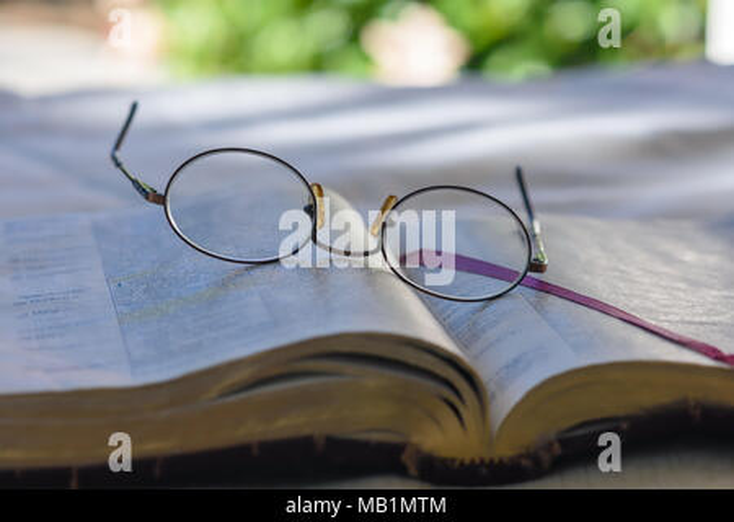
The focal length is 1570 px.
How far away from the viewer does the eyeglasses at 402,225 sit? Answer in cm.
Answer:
54.4 centimetres
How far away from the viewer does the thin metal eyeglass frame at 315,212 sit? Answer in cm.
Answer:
49.6 centimetres
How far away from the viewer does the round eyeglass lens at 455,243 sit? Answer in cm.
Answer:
51.3 centimetres
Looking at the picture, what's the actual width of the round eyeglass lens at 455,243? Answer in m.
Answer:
0.049 metres
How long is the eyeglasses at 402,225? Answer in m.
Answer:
0.145 metres
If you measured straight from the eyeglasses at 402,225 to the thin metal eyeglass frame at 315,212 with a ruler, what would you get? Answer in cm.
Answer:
5.5 centimetres
